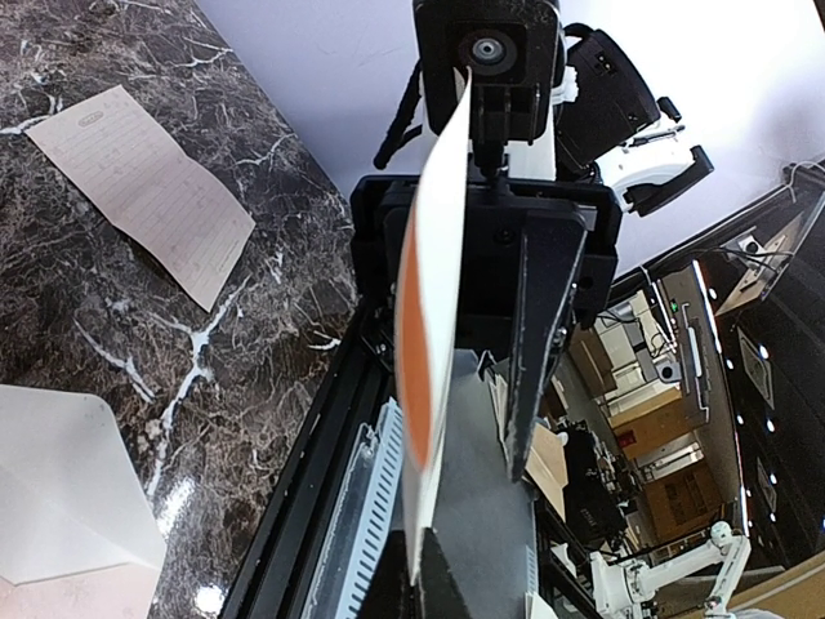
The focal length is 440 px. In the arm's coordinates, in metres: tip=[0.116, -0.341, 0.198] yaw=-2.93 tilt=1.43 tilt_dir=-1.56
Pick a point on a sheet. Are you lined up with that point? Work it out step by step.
Sheet: pixel (156, 194)
Spot straight below the gripper: (110, 587)
Offset right in the image ≈ -0.104 m (measured parallel to the ground, though from here the point appears right of the landing spot)
Offset up in the image ≈ 0.273 m
Image right, in the arm's axes = (cos(yaw), sin(yaw)) = (cos(-2.93), sin(-2.93)) = (-0.978, -0.210)
Image up, in the arm's axes = (-sin(yaw), cos(yaw)) = (0.210, -0.978)
Move = offset right × image right + offset up × image up = -0.104 × (-0.978, -0.210) + 0.273 × (0.210, -0.978) = (0.159, -0.245) m
Target = tip + move = (0.116, -0.341) + (0.159, -0.245) = (0.275, -0.586) m
Distance to move = √(0.159² + (-0.245)²) = 0.292 m
Lined up (within 0.02 m)? 0.292 ≥ 0.02, so no
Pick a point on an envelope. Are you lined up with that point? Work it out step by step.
Envelope: pixel (81, 542)
Spot straight below the gripper: (110, 587)
Offset right in the image ≈ -0.022 m
Offset up in the image ≈ 0.015 m
Image right, in the arm's axes = (cos(yaw), sin(yaw)) = (cos(-2.93), sin(-2.93)) = (-0.978, -0.210)
Image up, in the arm's axes = (-sin(yaw), cos(yaw)) = (0.210, -0.978)
Move = offset right × image right + offset up × image up = -0.022 × (-0.978, -0.210) + 0.015 × (0.210, -0.978) = (0.025, -0.010) m
Target = tip + move = (0.116, -0.341) + (0.025, -0.010) = (0.141, -0.351) m
Distance to move = √(0.025² + (-0.010)²) = 0.027 m
Lined up (within 0.02 m)? 0.027 ≥ 0.02, so no
